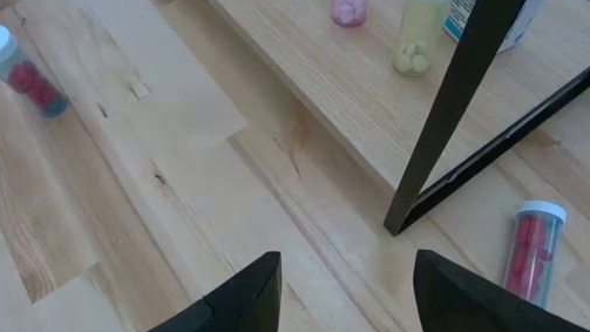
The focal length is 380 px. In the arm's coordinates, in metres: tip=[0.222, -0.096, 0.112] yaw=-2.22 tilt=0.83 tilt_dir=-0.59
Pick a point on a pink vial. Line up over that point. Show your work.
Pink vial: at (344, 13)
Going straight down, the gripper lands at: (344, 331)
Gap right in the picture: about 0.005 m
Gap up in the picture: about 0.186 m
Picture right, in the arm's axes = (cos(yaw), sin(yaw)) = (cos(-2.22), sin(-2.22)) = (-0.605, -0.797)
Picture up, in the arm's axes = (-sin(yaw), cos(yaw)) = (0.797, -0.605)
Move = gap right * picture right + gap up * picture up = 0.005 * (-0.605, -0.797) + 0.186 * (0.797, -0.605) = (0.145, -0.117) m
Goal = tip + move = (0.222, -0.096) + (0.145, -0.117) = (0.367, -0.213) m
Length of the move = sqrt(0.145^2 + (-0.117)^2) = 0.186 m
Lined up to begin with (within 0.02 m)? 0.186 >= 0.02, so no
